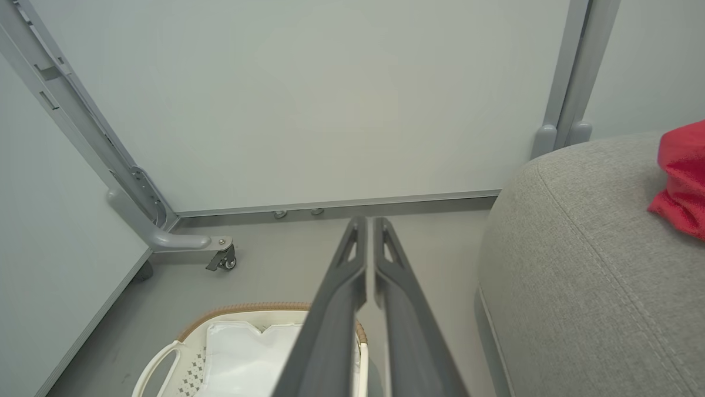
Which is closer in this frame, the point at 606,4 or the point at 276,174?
the point at 606,4

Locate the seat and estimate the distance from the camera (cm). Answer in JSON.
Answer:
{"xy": [594, 272], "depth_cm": 22.1}

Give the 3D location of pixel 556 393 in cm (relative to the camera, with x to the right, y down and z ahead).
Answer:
(17.4, 16.6, 23.1)

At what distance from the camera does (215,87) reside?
580 millimetres

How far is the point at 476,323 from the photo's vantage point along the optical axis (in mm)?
511

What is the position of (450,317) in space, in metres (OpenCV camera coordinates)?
(0.184, 0.223, 0.528)

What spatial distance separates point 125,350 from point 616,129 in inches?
43.97

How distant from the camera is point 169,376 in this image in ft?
1.329

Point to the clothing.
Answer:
[698,177]

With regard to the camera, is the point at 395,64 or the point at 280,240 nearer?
the point at 395,64

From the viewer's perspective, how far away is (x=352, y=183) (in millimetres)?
699

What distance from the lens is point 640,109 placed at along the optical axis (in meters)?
0.520

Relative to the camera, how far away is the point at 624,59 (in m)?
0.472

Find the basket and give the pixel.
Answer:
[160,366]

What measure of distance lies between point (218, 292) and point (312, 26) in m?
0.601

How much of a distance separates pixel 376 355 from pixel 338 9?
59.7 cm

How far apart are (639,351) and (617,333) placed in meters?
0.016

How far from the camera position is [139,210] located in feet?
2.186

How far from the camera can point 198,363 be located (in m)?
0.449

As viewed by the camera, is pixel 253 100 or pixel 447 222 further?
pixel 447 222
